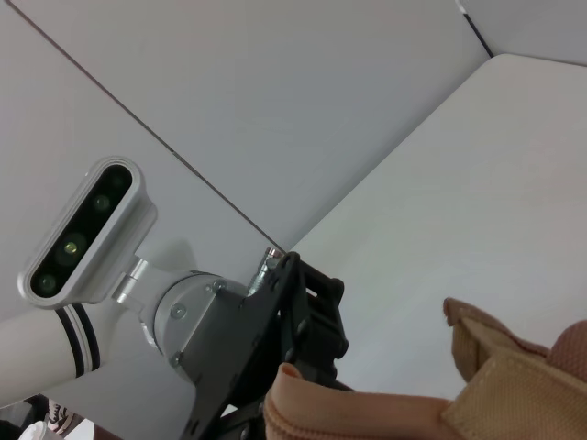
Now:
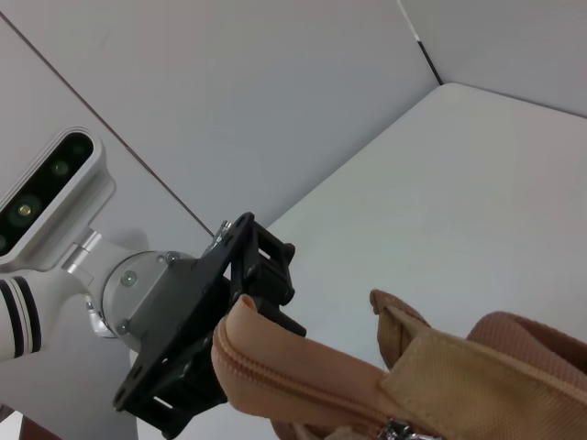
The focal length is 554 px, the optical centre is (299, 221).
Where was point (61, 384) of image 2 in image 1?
[128, 391]
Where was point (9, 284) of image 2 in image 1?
[67, 310]
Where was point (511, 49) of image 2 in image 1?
[568, 13]
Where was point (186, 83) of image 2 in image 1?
[225, 83]
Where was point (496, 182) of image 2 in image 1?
[563, 160]
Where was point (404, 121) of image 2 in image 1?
[453, 100]
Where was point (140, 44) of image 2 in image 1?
[176, 48]
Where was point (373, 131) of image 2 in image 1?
[421, 113]
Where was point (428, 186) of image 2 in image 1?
[487, 169]
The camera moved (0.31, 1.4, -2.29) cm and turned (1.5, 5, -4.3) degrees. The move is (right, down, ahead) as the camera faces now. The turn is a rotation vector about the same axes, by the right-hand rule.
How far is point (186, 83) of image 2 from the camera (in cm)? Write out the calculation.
Same point in image 1: (225, 83)
Lens distortion: small
Corrected for the turn = (225, 83) rotated by (-1.5, -5, 4.3) degrees = (186, 89)
Shift in y = 89 - 83 = 6 px, too small to triangulate
Depth ≈ 72.1 cm
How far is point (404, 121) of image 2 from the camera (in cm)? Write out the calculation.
Same point in image 1: (453, 100)
Lens distortion: small
Corrected for the turn = (453, 100) rotated by (-1.5, -5, 4.3) degrees = (409, 127)
Shift in y = 127 - 121 = 6 px, too small to triangulate
Depth ≈ 80.2 cm
